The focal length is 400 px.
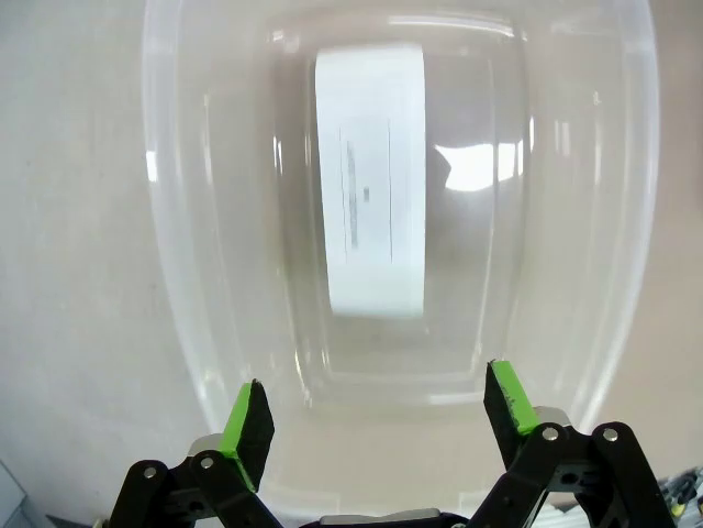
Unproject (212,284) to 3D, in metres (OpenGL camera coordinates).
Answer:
(-0.099, -0.011, -0.274)

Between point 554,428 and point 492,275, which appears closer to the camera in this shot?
point 554,428

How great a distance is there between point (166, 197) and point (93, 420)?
29.7 centimetres

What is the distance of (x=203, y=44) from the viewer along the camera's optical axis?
0.707 feet

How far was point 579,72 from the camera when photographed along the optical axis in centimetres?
20.4

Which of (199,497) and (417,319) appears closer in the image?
(199,497)

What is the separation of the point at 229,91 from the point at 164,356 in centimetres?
22.4

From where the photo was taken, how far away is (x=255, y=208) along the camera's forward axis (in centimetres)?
25.6

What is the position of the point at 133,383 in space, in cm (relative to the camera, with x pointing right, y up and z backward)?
(-20.8, -10.9, -33.0)

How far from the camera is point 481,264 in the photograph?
26.0 cm

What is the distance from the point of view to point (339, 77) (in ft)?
0.52

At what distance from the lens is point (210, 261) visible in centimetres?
27.1

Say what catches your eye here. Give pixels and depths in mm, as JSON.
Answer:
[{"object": "clock", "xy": [370, 177], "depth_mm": 175}]

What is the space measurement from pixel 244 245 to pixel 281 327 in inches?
2.56

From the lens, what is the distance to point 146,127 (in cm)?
24.0

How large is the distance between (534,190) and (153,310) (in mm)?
299

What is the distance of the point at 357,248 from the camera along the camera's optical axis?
18.8 cm

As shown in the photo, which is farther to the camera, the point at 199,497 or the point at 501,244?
the point at 501,244
